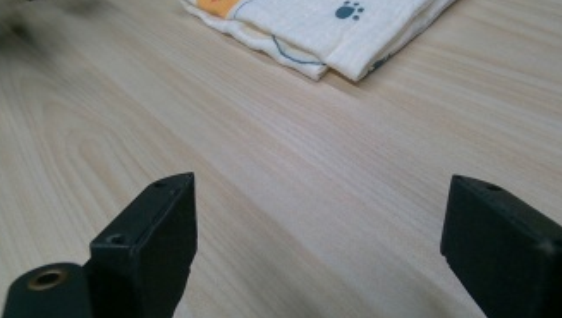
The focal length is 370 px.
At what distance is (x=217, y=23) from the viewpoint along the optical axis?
22.6 centimetres

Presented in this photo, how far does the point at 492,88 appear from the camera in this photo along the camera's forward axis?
0.159 m

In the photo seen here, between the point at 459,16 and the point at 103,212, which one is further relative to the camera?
the point at 459,16

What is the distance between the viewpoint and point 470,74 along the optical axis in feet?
0.545

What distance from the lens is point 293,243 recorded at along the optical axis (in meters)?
0.135

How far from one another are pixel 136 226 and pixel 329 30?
5.94 inches

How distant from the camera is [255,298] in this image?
0.126m

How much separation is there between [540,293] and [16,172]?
0.222m

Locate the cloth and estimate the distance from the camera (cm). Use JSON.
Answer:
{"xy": [330, 6], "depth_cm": 19.6}

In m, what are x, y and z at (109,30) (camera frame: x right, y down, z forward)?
(-0.120, -0.090, 0.262)

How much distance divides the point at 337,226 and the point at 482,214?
2.43 inches

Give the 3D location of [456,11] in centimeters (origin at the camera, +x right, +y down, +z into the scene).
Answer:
(9.1, -7.7, 19.5)

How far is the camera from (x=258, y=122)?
176 millimetres

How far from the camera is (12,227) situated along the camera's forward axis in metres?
0.169

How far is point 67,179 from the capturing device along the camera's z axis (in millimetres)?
180

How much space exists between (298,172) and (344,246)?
3.8 cm

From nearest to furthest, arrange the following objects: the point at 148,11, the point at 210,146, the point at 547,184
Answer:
the point at 547,184, the point at 210,146, the point at 148,11

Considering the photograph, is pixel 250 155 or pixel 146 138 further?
pixel 146 138
